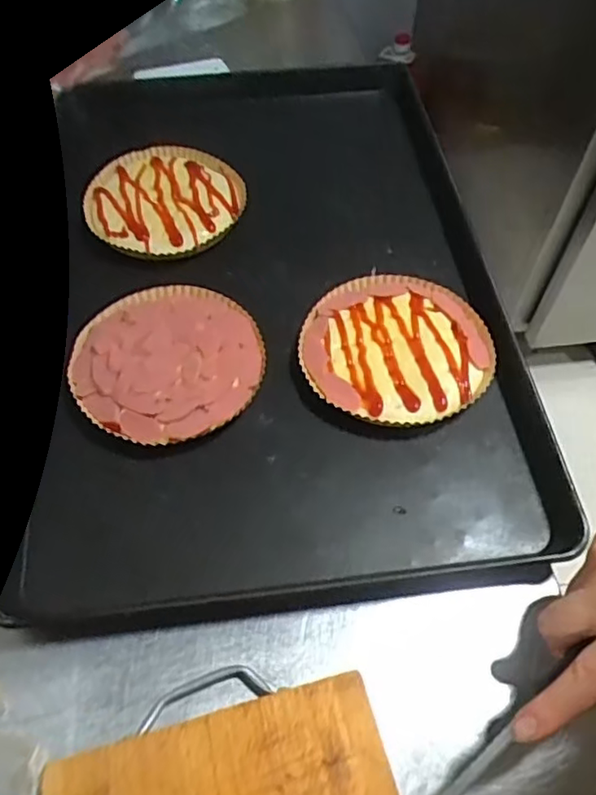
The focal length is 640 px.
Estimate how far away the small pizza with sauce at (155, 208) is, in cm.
60.3
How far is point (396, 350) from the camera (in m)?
0.509
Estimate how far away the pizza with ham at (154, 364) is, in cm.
50.1
